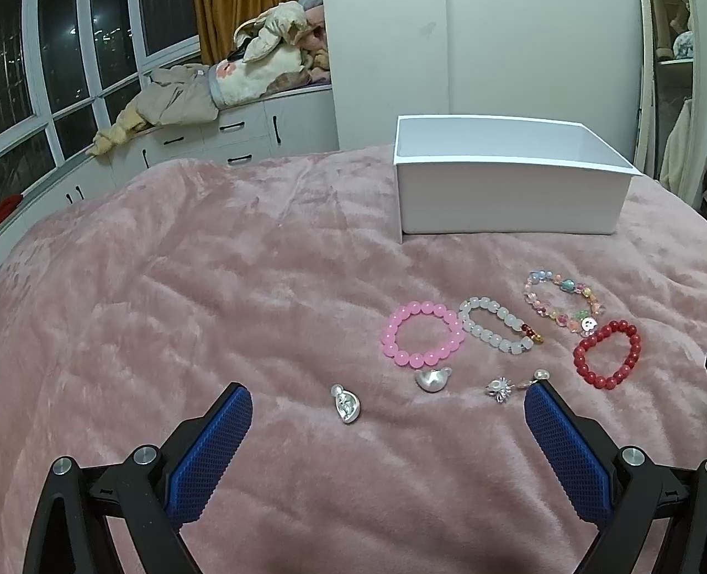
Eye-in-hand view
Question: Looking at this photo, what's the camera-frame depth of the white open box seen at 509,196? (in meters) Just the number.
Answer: 0.331

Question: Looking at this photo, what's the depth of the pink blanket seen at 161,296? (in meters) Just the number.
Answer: 0.332

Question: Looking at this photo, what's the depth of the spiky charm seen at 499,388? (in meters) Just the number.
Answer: 0.227

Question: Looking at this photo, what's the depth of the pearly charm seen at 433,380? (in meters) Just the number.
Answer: 0.243

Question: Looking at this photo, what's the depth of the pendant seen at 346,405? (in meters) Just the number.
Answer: 0.237

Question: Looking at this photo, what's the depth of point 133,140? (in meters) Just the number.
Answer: 1.419

